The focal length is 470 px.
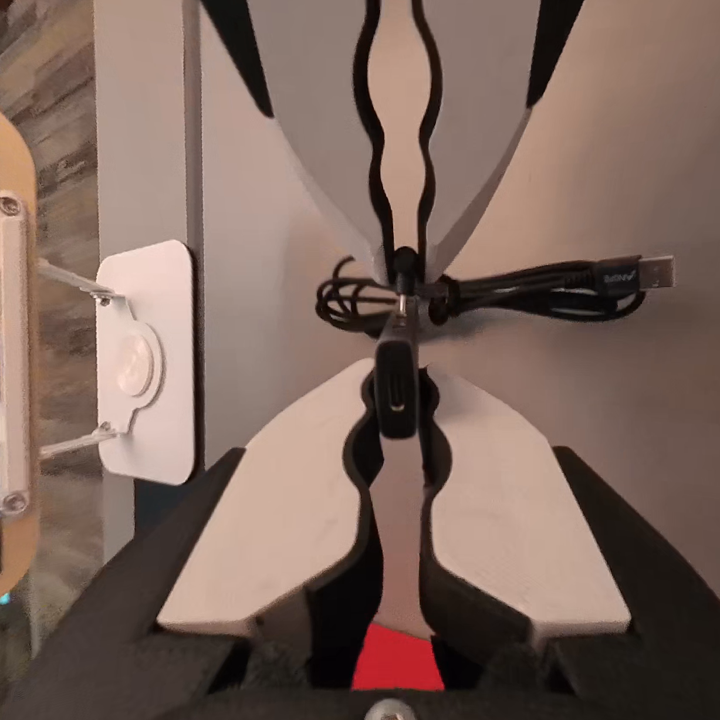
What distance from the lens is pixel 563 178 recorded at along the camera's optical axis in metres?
0.255

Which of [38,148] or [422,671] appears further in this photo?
[38,148]

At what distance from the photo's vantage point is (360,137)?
124 millimetres

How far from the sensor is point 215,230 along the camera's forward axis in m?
0.436

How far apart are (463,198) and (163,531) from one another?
0.107 meters

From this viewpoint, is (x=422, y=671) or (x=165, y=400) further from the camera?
(x=165, y=400)

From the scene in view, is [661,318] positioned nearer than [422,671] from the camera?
Yes

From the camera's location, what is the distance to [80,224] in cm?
214.8

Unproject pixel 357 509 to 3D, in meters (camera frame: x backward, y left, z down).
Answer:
(-0.079, 0.000, 0.026)

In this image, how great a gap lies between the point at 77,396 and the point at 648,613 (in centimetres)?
244.9

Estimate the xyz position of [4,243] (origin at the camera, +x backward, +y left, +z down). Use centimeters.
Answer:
(-33.0, 21.9, -7.0)

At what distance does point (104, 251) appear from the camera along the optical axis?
55.0 cm

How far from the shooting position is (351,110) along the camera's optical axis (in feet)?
0.398

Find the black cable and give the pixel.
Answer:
[526,290]

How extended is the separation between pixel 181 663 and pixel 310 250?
329mm

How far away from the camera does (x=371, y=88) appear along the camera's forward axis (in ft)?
1.104

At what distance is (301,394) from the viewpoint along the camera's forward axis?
0.368m

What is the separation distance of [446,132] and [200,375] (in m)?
0.373
